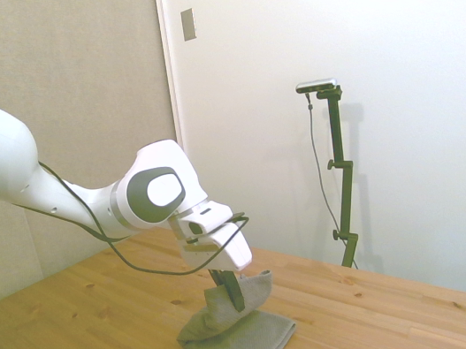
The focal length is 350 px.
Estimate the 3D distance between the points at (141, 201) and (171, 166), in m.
0.094
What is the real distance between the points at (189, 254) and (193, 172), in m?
0.175
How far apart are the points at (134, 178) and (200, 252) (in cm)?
20.4
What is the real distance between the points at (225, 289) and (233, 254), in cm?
12.6
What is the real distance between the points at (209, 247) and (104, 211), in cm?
19.0
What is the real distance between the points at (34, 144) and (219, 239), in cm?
30.1
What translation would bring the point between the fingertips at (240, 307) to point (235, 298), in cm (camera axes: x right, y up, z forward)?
-1.1, 2.2, -1.6
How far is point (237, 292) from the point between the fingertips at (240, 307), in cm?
3.6
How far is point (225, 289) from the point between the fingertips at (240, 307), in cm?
4.8
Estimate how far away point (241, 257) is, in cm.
56.4
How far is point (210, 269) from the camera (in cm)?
66.3
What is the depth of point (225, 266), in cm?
59.3
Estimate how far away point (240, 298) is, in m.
0.654
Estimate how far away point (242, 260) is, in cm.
56.4
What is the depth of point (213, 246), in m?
0.602
